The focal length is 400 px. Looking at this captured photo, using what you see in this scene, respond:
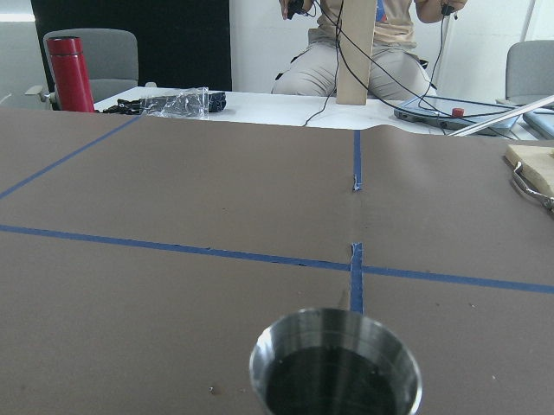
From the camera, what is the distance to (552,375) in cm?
25.2

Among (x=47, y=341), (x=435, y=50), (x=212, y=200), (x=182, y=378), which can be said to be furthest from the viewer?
(x=435, y=50)

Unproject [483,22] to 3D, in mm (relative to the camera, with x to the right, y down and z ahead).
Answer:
(1145, -1046, 2229)

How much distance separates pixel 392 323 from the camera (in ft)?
0.956

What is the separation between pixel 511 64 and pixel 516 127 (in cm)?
104.8

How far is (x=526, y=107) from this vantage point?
1008 millimetres

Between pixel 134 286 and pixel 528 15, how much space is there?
2.630m

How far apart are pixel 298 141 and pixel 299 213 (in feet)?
0.772

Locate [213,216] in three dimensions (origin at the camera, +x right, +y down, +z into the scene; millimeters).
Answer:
(-68, 7, 426)

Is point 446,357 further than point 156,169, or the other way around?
point 156,169

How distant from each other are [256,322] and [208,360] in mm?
45

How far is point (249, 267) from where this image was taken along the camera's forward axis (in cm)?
34.8

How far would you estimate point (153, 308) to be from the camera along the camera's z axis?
11.91 inches

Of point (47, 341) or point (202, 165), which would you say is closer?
point (47, 341)

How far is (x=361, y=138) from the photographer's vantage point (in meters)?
0.650

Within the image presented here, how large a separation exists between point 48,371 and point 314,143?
0.478 metres

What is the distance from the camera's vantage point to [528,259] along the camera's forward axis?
1.189 feet

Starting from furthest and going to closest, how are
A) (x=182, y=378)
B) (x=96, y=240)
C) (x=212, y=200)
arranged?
1. (x=212, y=200)
2. (x=96, y=240)
3. (x=182, y=378)

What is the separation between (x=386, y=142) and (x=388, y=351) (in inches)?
21.83

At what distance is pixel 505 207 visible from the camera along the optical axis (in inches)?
17.64

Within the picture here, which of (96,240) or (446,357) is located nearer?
(446,357)

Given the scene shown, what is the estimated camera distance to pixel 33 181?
19.61 inches

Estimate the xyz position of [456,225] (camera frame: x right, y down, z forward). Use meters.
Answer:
(0.185, 0.016, 0.415)
